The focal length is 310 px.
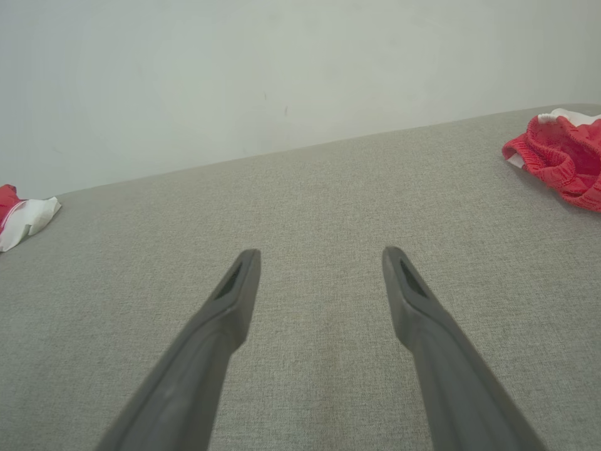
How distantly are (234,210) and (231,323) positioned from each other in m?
0.27

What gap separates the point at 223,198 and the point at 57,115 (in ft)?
1.95

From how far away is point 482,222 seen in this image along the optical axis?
0.24 metres

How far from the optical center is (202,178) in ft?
1.47

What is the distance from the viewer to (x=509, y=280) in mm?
198

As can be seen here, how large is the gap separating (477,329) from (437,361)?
14.6 cm

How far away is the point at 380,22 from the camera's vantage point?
0.52m

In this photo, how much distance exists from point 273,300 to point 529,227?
21.1 centimetres

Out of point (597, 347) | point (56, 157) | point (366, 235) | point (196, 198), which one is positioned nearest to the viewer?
point (597, 347)

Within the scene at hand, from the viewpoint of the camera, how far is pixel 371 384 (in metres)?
0.18

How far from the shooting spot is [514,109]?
57.1 centimetres

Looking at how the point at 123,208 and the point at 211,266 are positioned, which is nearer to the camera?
the point at 211,266

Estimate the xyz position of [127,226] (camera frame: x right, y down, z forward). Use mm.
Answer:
(-204, 1, 378)

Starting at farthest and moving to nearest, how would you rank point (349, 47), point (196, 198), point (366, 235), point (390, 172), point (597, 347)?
point (349, 47) > point (196, 198) > point (390, 172) > point (366, 235) > point (597, 347)

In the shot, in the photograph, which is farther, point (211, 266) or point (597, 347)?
point (211, 266)

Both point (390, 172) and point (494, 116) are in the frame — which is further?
point (494, 116)

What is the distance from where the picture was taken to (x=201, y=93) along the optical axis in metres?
0.64

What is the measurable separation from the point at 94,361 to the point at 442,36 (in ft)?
2.17

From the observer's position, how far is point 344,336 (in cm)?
20.3

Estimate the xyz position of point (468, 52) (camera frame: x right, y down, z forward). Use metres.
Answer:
(0.306, -0.317, 0.522)

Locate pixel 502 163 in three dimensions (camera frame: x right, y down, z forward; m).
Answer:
(0.209, -0.064, 0.295)

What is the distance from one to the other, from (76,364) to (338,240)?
0.750 feet

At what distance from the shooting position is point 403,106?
599 millimetres
